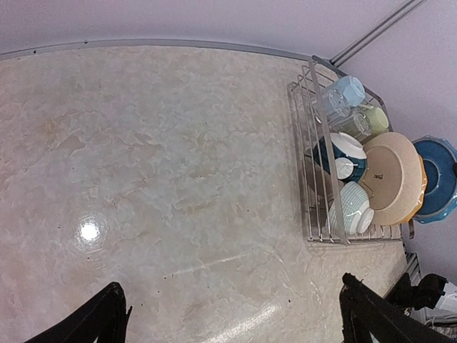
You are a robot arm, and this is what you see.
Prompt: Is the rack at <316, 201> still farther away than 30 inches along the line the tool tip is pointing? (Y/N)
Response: N

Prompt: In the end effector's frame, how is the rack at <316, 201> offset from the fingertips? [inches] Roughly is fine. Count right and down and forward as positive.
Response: 7, 7, 14

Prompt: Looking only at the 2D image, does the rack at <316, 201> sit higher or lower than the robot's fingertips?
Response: higher

